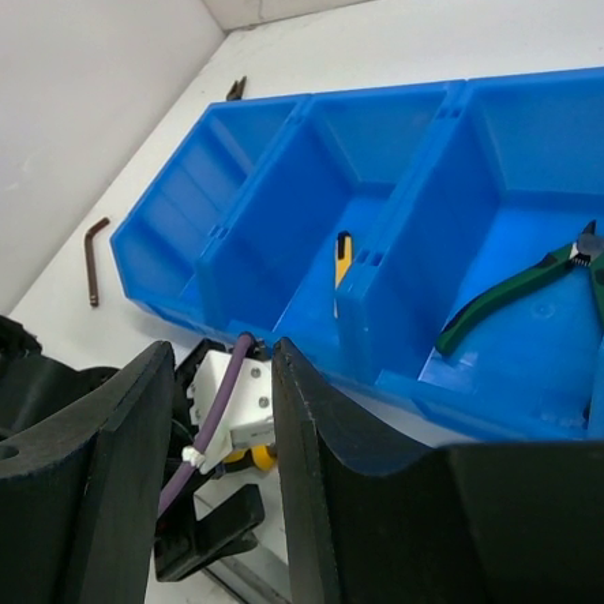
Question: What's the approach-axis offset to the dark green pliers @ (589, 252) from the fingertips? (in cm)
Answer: Around 17.2 cm.

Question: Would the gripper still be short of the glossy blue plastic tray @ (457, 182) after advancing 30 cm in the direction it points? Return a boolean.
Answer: False

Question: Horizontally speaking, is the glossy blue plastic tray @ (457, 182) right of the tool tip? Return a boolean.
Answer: True

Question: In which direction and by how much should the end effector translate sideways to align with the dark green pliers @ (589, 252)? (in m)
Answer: Right 0.250 m.

